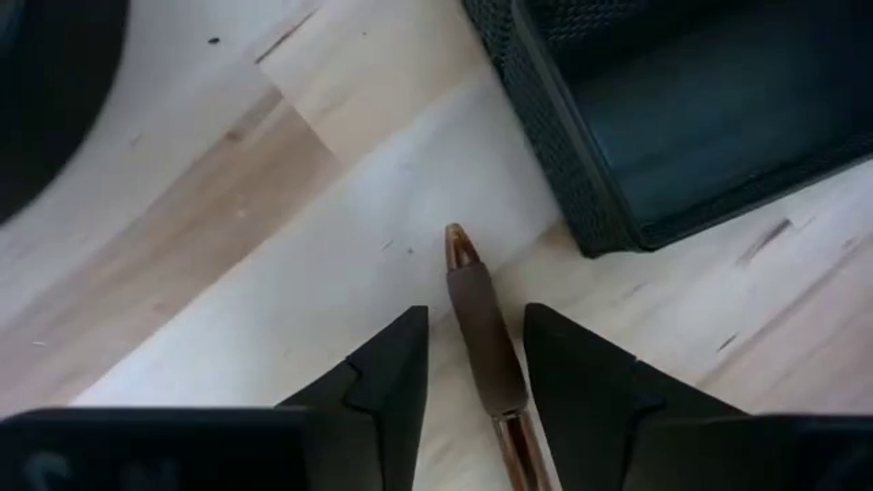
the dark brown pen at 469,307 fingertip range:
1.1 cm.
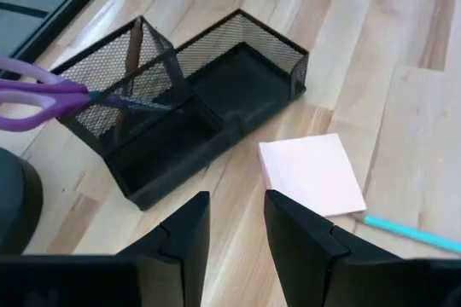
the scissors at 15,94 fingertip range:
16.7 cm.
